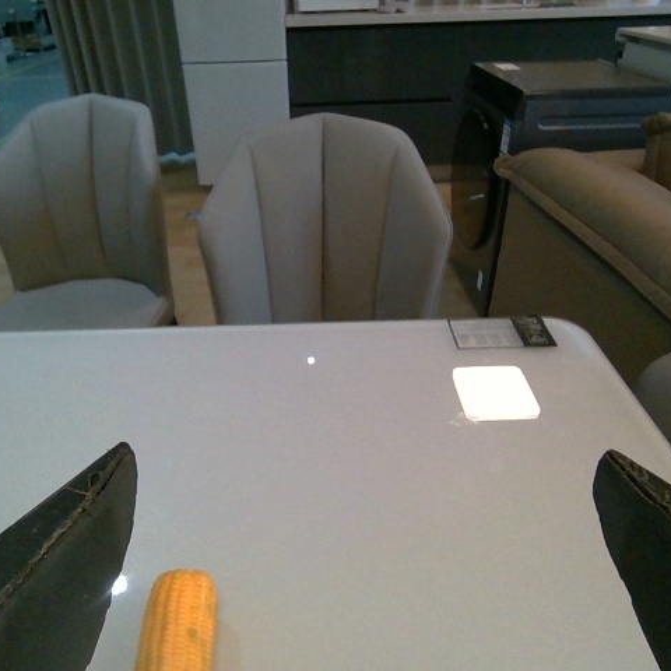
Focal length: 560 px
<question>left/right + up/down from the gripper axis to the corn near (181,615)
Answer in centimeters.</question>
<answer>Left: 10.2 centimeters / down: 28.0 centimeters</answer>
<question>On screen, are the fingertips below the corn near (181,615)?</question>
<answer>No</answer>
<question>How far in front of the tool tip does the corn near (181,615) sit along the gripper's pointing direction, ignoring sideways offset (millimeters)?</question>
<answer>156 millimeters</answer>
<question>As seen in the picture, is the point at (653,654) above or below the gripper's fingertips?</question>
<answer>Below</answer>
